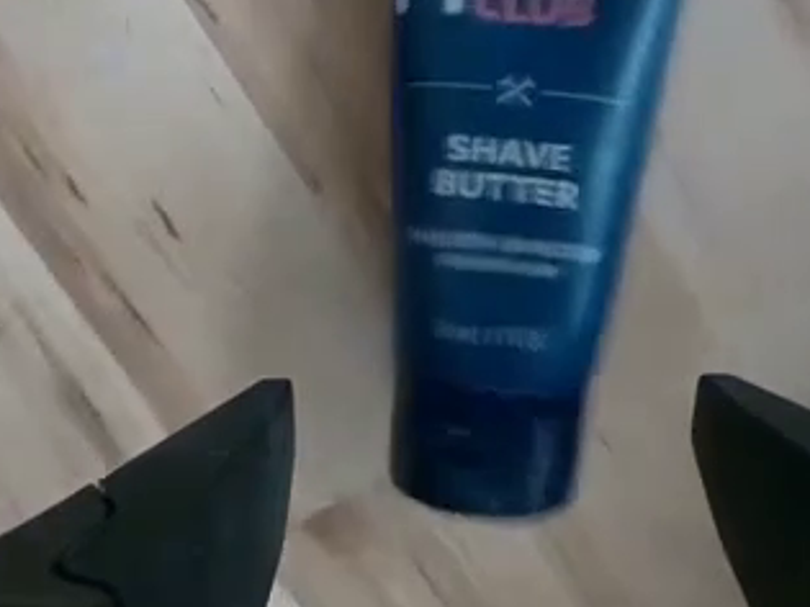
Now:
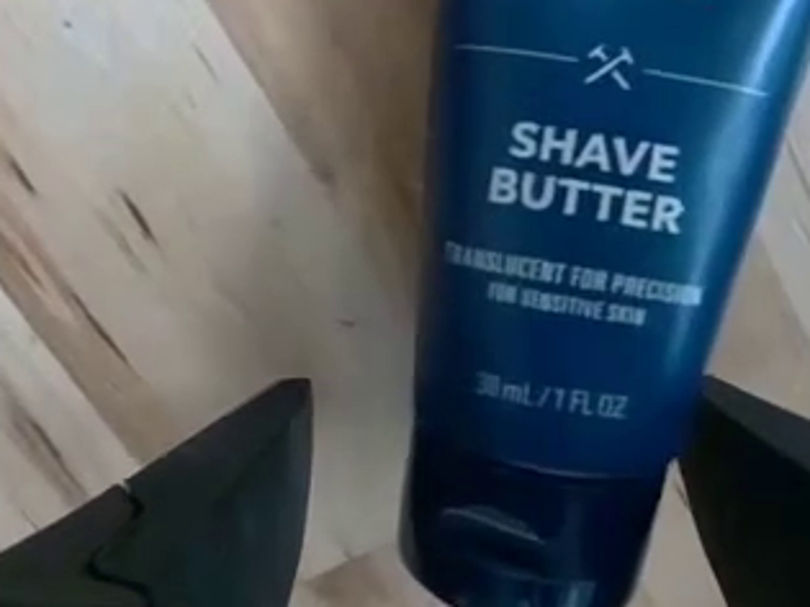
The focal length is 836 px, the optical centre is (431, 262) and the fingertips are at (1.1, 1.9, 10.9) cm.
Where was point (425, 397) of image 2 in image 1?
[402, 345]
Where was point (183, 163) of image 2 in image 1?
[202, 177]
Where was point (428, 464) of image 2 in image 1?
[412, 396]
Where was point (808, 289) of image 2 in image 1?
[691, 259]
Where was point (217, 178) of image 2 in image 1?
[229, 189]
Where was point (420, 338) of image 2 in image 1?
[395, 300]
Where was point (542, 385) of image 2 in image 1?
[485, 327]
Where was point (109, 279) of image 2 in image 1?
[143, 270]
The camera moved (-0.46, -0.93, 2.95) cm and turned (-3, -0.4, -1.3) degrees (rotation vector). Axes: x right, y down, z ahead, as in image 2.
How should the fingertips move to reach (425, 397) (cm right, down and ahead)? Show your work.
In image 1: (402, 345)
Lens distortion: small
Without the rotation = (402, 345) rotated by (3, 0.4, 1.3) degrees = (407, 300)
Parallax in y = 300 − 397 = -97 px
Pixels from centre = 300 − 262 = 38 px
Depth = (focal length × move down − pixels from centre × move ahead) / parallax = (836 × (-0.93) − 38 × 2.95) / (-97) = (-777.48 − 112.1) / (-97) = -889.58 / (-97) = 9.2 cm
Right of the camera = (x − centre x) × depth / focal length = (425 − 431) × 9.2 / 836 = -0.1 cm
Down from the camera = (y − centre y) × depth / focal length = (397 − 262) × 9.2 / 836 = 1.5 cm
Offset = (right, down, depth) − fingertips = (-0.1, 1.5, 9.2) − (1.1, 1.9, 10.9) = (-1.2, -0.4, -1.7) cm
Between the fingers? yes
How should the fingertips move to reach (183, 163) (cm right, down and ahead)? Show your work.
In image 1: (202, 177)
Lens distortion: small
Without the rotation = (202, 177) rotated by (3, 0.4, 1.3) degrees = (209, 128)
Parallax in y = 128 − 163 = -35 px
Pixels from centre = 128 − 262 = -134 px
Depth = (focal length × move down − pixels from centre × move ahead) / parallax = (836 × (-0.93) − (-134) × 2.95) / (-35) = (-777.48 − (-395.3)) / (-35) = -382.18 / (-35) = 10.9 cm
Right of the camera = (x − centre x) × depth / focal length = (183 − 431) × 10.9 / 836 = -3.2 cm
Down from the camera = (y − centre y) × depth / focal length = (163 − 262) × 10.9 / 836 = -1.3 cm
Offset = (right, down, depth) − fingertips = (-3.2, -1.3, 10.9) − (1.1, 1.9, 10.9) = (-4.3, -3.2, 0.0) cm
Between the fingers? no
